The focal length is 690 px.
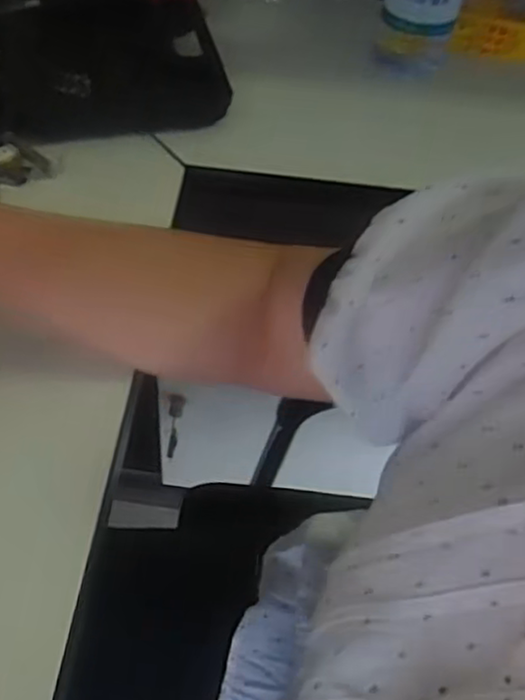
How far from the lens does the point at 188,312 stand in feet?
1.252

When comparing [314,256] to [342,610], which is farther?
[314,256]

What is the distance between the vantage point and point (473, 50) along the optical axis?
629 millimetres

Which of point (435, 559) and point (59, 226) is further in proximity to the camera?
point (59, 226)

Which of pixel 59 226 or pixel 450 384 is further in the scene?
pixel 59 226

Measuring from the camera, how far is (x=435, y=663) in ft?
0.917

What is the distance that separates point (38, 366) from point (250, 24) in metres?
0.426

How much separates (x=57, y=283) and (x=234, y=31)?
39.5cm

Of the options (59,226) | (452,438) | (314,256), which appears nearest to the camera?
(452,438)

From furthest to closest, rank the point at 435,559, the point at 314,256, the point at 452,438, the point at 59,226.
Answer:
the point at 314,256 > the point at 59,226 > the point at 452,438 > the point at 435,559

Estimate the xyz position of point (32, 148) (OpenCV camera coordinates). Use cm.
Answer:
(-17.9, -15.6, 50.8)

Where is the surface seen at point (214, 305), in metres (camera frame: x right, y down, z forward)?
(-0.028, -0.026, 0.387)

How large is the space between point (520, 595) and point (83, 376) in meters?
0.250

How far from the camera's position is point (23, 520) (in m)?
0.411

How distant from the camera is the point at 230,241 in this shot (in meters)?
0.419

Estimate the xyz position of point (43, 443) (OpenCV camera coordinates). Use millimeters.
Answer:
(-131, 55, 409)

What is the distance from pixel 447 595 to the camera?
278 millimetres

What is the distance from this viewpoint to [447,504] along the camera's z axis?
0.960 feet

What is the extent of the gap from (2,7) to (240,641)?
563 mm

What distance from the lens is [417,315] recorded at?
33.2 centimetres

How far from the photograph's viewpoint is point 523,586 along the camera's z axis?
0.854 ft

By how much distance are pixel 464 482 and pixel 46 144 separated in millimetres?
397
